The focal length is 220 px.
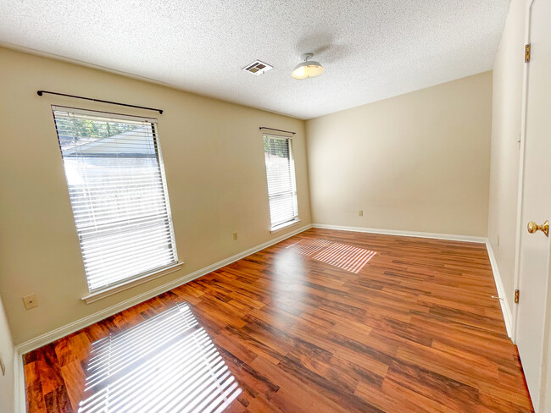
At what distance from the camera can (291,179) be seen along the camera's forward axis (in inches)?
189

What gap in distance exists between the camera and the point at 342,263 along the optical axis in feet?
10.1

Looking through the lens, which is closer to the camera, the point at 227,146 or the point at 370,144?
the point at 227,146

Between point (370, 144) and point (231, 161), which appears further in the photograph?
point (370, 144)

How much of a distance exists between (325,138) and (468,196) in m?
2.67

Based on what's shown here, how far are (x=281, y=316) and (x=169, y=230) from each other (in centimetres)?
170

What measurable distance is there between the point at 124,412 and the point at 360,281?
2.26 meters

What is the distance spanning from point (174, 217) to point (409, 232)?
3.90 meters

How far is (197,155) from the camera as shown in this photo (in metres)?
3.02

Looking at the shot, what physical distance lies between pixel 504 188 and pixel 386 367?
1.90 m

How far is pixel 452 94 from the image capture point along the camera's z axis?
3324 mm

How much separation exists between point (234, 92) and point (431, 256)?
11.5 feet

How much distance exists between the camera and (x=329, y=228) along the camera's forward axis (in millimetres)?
5062

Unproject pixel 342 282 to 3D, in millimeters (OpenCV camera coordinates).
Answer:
(776, 873, 2564)

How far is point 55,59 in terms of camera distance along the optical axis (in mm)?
1967

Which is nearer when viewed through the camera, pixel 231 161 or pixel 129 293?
pixel 129 293

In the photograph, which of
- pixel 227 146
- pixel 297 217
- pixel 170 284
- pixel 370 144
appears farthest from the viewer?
pixel 297 217

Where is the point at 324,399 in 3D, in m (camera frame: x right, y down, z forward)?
(0.27, 1.09, 1.25)

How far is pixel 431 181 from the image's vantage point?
12.1 ft

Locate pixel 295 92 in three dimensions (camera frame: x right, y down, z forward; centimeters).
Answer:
(29, -166, 324)

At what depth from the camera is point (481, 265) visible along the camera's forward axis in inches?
104

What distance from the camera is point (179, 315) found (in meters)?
2.19

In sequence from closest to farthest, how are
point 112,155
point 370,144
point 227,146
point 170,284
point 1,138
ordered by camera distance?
point 1,138 → point 112,155 → point 170,284 → point 227,146 → point 370,144
